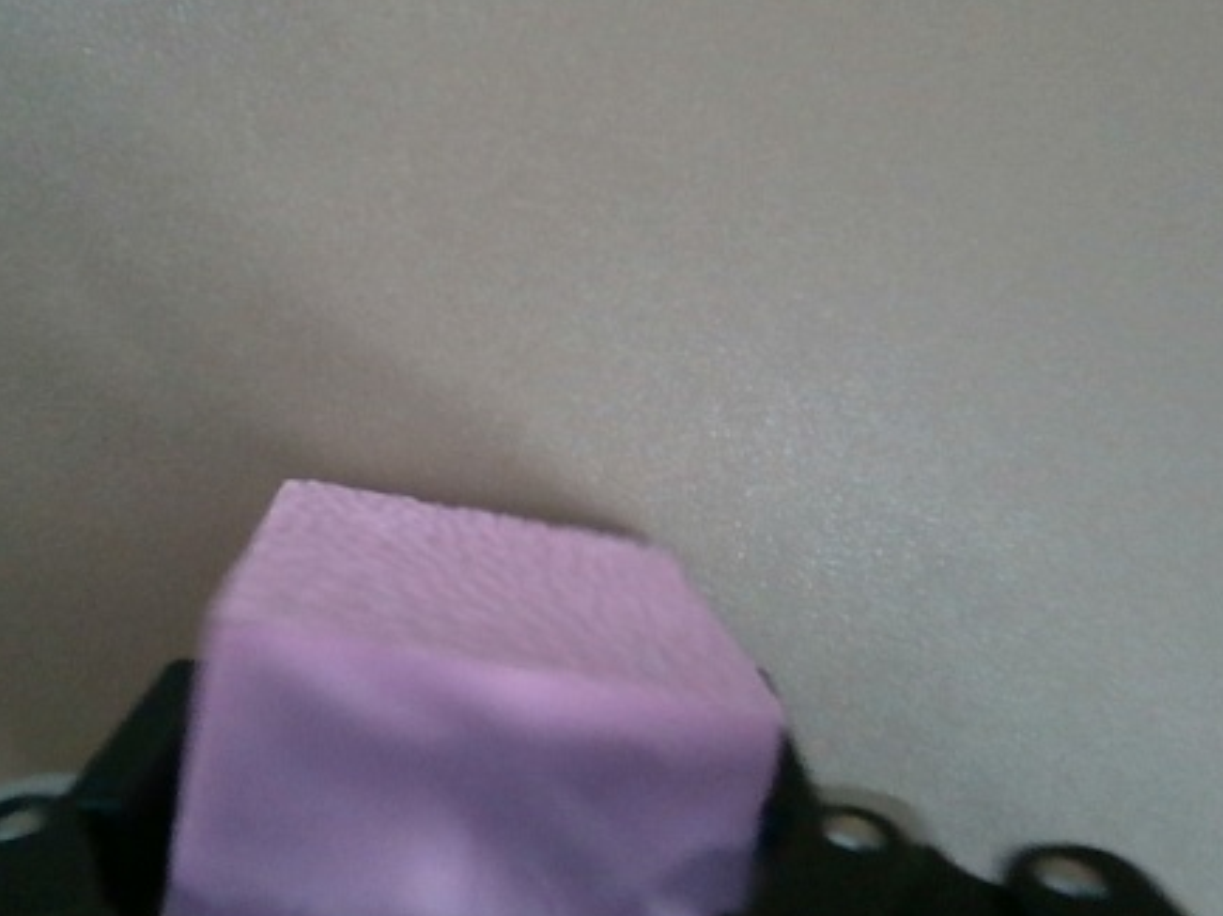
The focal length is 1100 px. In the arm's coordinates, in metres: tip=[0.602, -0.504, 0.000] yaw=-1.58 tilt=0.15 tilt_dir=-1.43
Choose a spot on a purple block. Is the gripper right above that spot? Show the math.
Purple block: pixel (480, 765)
Where the gripper would land: (467, 746)
Error right in the picture ≈ -0.002 m
Error up in the picture ≈ 0.023 m
Picture right, in the arm's axes = (cos(yaw), sin(yaw)) = (cos(-1.58), sin(-1.58)) = (-0.009, -1.000)
Picture up, in the arm's axes = (-sin(yaw), cos(yaw)) = (1.000, -0.009)
Move = error right × picture right + error up × picture up = -0.002 × (-0.009, -1.000) + 0.023 × (1.000, -0.009) = (0.023, 0.002) m
Goal = tip + move = (0.602, -0.504) + (0.023, 0.002) = (0.625, -0.502) m
Distance to move = √(0.023² + 0.002²) = 0.023 m
Lined up (within 0.02 m)? 0.023 ≥ 0.02, so no
